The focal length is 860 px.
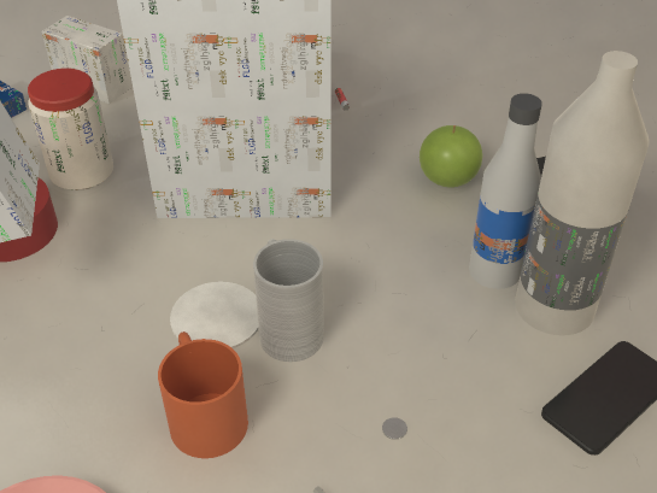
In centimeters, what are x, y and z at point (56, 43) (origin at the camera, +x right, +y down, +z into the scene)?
(-38.3, -28.5, 122.5)

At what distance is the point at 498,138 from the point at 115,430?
65.1 centimetres

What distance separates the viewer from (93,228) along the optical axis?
105.4cm

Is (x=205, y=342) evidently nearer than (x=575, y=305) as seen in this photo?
Yes

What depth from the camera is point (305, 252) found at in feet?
2.878

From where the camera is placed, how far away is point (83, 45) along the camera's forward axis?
3.927ft

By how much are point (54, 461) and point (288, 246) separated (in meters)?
0.304

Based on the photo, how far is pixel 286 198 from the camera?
104.6 centimetres

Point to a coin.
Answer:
(394,428)

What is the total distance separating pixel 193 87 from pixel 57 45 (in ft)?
1.274

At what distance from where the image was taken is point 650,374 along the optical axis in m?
0.877

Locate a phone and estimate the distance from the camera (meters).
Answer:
(608,397), 0.856 meters

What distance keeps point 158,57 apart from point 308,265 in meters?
0.270

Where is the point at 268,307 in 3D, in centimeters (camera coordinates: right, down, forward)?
(-6.0, 6.1, 85.4)

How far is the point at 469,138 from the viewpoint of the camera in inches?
42.16

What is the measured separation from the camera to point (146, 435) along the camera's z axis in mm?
835

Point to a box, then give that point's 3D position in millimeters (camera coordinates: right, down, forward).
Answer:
(232, 91), at (-105, -169, 942)

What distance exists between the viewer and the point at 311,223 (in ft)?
3.476
